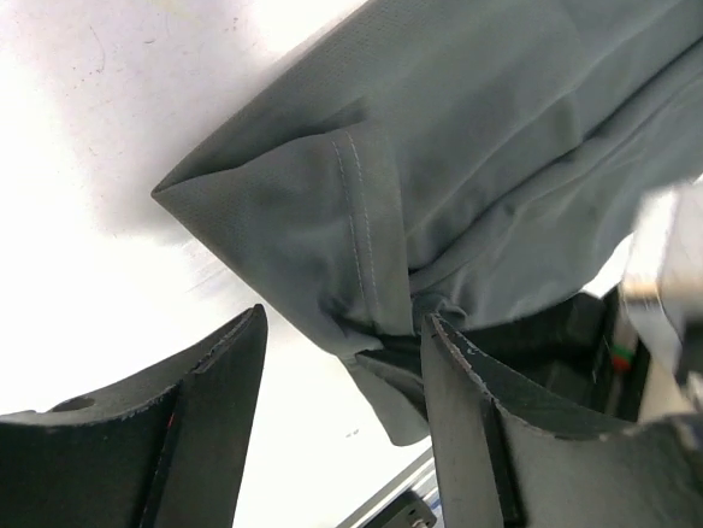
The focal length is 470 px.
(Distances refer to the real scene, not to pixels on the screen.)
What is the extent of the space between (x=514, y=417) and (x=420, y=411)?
0.584ft

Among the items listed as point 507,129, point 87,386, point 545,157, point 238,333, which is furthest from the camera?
point 545,157

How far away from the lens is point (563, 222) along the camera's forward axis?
0.278 meters

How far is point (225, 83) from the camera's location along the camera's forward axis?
154 mm

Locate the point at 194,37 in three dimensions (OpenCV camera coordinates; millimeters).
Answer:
(-47, -68, 143)

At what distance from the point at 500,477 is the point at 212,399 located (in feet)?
0.196

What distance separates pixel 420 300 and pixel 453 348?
132 mm

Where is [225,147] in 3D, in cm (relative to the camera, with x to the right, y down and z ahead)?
(-4.3, -3.9, 16.1)

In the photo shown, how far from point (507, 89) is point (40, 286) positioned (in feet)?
0.655

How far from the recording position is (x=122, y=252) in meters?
0.165

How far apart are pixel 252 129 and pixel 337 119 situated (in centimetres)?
3.2

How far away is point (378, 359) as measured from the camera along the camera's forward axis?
22.3 centimetres

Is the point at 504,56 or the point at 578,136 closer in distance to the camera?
the point at 504,56

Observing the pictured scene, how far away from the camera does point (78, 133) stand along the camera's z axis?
140mm

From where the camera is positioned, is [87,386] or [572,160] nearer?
[87,386]

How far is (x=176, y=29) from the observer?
139 millimetres

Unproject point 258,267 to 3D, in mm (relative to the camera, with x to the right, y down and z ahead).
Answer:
(-35, 1, 176)

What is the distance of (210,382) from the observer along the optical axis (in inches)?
3.84

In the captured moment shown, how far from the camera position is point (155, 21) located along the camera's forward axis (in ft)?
0.446

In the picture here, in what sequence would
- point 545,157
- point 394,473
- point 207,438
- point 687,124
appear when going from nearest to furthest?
point 207,438, point 545,157, point 687,124, point 394,473

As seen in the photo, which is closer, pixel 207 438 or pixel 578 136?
pixel 207 438

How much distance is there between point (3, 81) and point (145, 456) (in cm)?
11.4

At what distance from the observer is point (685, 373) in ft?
0.345
